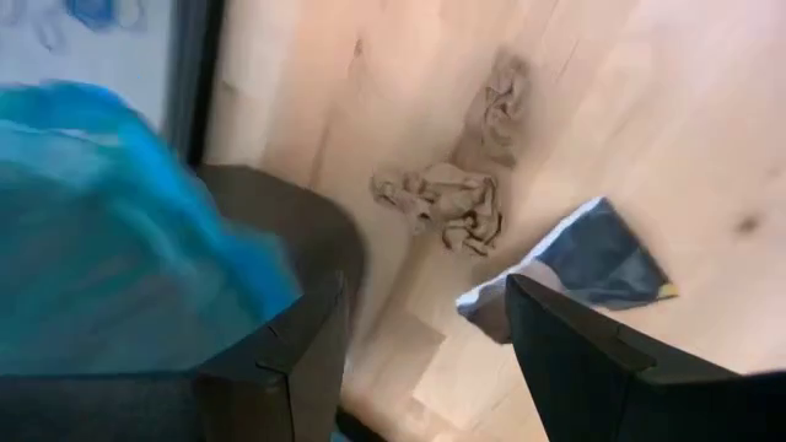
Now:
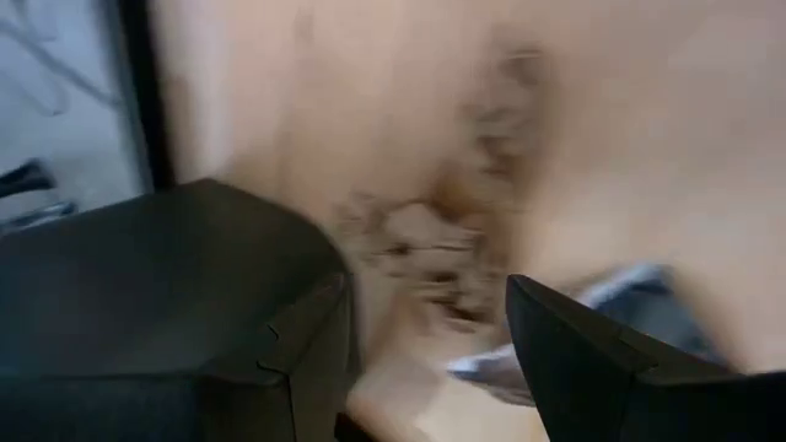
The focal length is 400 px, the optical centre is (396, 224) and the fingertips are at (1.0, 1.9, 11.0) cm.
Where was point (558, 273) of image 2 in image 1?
[539, 213]
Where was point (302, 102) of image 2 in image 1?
[346, 104]
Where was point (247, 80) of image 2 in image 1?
[299, 88]
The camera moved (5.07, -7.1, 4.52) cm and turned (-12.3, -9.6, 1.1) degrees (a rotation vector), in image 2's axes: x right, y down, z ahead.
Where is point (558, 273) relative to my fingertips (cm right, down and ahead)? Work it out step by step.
Same point in image 1: (539, 213)
Lens distortion: small
Without the rotation = (539, 213) rotated by (12.3, 9.6, -1.1) degrees = (625, 117)
Disparity in y = 117 − 273 = -156 px
Pixels from centre = 117 − 224 = -107 px
Depth = (focal length × move down − pixels from centre × move ahead) / disparity = (400 × (-7.1) − (-107) × 4.52) / (-156) = (-2840 − (-483.64)) / (-156) = -2356.36 / (-156) = 15.1 cm
Right of the camera = (x − centre x) × depth / focal length = (558 − 396) × 15.1 / 400 = 6.1 cm
Down from the camera = (y − centre y) × depth / focal length = (273 − 224) × 15.1 / 400 = 1.8 cm
Offset = (right, down, depth) − fingertips = (6.1, 1.8, 15.1) − (1.0, 1.9, 11.0) = (5.1, -0.1, 4.1) cm
Is that point where the fingertips would close? no
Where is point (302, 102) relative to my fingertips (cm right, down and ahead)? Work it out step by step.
Same point in image 1: (346, 104)
Lens distortion: small
Without the rotation = (346, 104) rotated by (12.3, 9.6, -1.1) degrees = (409, 4)
Disparity in x = 409 − 302 = 107 px
Pixels from centre = 409 − 396 = 13 px
Depth = (focal length × move right − pixels from centre × move ahead) / disparity = (400 × 5.07 − 13 × 4.52) / 107 = (2028 − 58.76) / 107 = 1969.24 / 107 = 18.4 cm
Right of the camera = (x − centre x) × depth / focal length = (302 − 396) × 18.4 / 400 = -4.3 cm
Down from the camera = (y − centre y) × depth / focal length = (102 − 224) × 18.4 / 400 = -5.6 cm
Offset = (right, down, depth) − fingertips = (-4.3, -5.6, 18.4) − (1.0, 1.9, 11.0) = (-5.3, -7.5, 7.4) cm
Is that point where the fingertips would close? no
